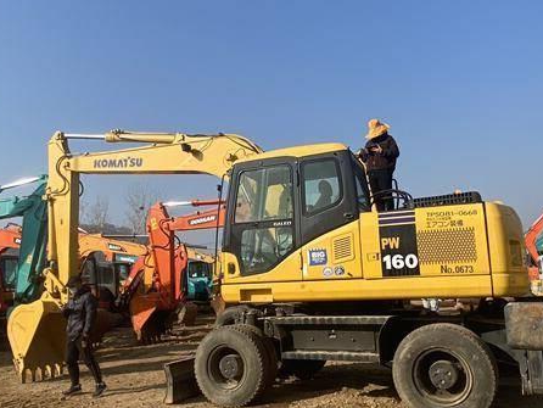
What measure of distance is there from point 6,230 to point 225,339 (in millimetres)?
11010

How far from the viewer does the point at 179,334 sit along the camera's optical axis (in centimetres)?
1545

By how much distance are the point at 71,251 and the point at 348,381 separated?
5.00m

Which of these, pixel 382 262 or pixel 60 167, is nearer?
pixel 382 262

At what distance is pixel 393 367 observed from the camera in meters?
6.37

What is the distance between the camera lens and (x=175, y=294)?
50.1 feet

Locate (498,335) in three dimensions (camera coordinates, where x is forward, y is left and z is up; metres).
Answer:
(6.30, -2.51, -1.46)

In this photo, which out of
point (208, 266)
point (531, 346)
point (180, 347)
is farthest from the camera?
point (208, 266)

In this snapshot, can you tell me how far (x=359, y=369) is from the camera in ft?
30.4

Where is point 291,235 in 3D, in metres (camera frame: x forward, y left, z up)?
(7.07, -0.25, -0.40)

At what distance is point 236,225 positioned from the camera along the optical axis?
7.42 meters

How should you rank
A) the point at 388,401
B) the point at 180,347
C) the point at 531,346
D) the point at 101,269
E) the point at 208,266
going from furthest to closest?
the point at 208,266 → the point at 101,269 → the point at 180,347 → the point at 388,401 → the point at 531,346

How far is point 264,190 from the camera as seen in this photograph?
24.1 feet

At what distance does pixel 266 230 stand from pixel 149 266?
9411 millimetres

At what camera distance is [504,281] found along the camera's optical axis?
6.12 metres

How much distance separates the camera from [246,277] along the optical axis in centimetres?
733

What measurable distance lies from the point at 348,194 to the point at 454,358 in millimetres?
2194

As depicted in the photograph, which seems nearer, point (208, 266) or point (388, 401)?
point (388, 401)

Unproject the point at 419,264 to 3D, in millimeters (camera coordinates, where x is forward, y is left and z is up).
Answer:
(6452, -1678, -693)

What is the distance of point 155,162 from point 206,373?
347cm

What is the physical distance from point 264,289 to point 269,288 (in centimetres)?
8

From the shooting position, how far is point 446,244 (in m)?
6.36

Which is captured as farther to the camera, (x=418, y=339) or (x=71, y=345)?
(x=71, y=345)
